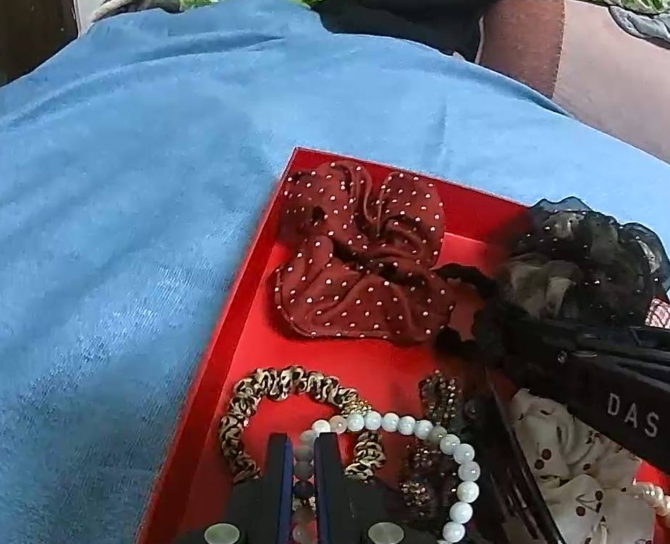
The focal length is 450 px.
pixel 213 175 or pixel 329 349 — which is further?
pixel 213 175

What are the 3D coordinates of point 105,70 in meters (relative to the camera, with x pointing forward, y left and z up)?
(0.367, 0.219, 0.208)

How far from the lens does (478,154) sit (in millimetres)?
353

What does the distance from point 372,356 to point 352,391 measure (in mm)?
27

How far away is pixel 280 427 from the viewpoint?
15.5 centimetres

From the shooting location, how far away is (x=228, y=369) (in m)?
0.166

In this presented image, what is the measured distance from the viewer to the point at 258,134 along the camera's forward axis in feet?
1.015

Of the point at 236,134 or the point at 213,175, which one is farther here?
the point at 236,134

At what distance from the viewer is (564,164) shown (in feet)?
1.265

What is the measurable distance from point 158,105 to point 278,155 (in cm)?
13.2

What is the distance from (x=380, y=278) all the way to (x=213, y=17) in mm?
479

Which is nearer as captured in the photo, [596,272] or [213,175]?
[596,272]

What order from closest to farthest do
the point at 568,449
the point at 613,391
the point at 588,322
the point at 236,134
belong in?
1. the point at 613,391
2. the point at 568,449
3. the point at 588,322
4. the point at 236,134

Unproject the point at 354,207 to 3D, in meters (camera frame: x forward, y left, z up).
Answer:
(0.209, -0.009, 0.031)

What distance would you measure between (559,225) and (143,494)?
21.9cm

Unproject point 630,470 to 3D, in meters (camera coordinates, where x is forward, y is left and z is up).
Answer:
(0.140, -0.124, -0.076)

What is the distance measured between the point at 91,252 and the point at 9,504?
0.137 m

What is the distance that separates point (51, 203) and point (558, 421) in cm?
29.5

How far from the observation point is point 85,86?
0.339m

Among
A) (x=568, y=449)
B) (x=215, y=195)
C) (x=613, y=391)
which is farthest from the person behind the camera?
(x=215, y=195)

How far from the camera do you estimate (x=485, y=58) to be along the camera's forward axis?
57.6 cm

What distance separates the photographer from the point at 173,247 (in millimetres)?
221

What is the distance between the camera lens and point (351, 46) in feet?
1.606
